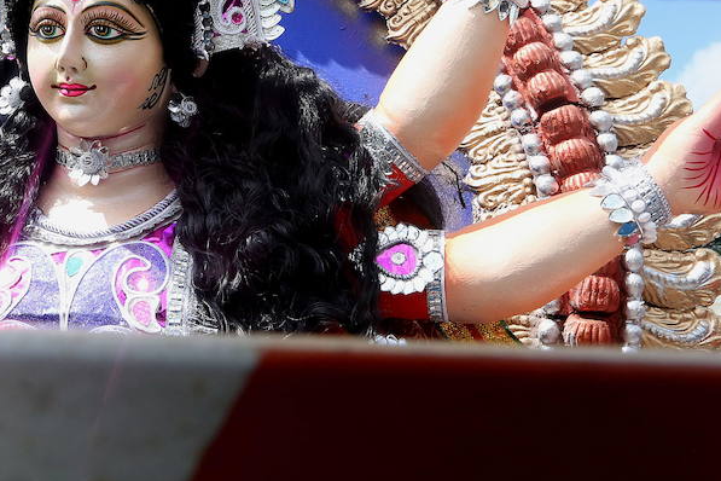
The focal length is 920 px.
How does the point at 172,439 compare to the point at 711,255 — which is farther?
the point at 711,255

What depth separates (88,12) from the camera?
1.19m

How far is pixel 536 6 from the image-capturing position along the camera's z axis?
1.64 meters

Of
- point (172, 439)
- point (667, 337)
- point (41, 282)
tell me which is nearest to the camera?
point (172, 439)

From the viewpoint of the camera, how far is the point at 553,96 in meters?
1.57

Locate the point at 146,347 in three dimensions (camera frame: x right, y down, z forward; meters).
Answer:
(-0.06, 0.03, 0.24)

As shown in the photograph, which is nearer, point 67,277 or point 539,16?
point 67,277

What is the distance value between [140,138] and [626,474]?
1148 mm

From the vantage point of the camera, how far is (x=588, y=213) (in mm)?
1317

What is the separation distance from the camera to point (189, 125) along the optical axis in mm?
1386

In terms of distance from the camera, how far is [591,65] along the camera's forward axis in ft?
5.31

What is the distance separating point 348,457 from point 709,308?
147 centimetres

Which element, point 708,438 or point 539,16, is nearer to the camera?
point 708,438

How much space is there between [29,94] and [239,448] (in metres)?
1.30

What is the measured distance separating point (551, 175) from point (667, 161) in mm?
271

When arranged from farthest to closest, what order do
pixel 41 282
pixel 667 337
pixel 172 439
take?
pixel 667 337
pixel 41 282
pixel 172 439

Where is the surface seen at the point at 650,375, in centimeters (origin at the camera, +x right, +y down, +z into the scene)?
(7, 3, 26)

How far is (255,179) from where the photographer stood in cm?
133

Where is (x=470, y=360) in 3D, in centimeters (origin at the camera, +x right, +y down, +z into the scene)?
(3, 3, 25)

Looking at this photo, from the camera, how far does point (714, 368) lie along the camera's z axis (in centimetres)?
26

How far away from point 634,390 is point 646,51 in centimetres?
147

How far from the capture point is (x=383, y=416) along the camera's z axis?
0.82ft

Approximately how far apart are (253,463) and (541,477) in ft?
0.24
